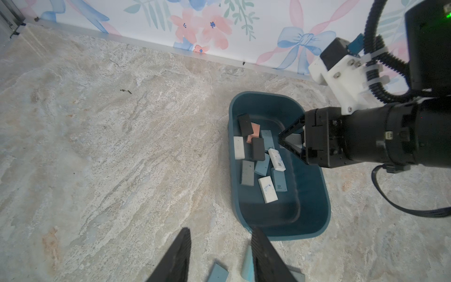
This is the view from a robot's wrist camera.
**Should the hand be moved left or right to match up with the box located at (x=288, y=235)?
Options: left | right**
right

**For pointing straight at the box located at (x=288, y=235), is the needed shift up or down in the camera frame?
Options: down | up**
down

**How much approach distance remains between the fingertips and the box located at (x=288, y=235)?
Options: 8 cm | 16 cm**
8 cm

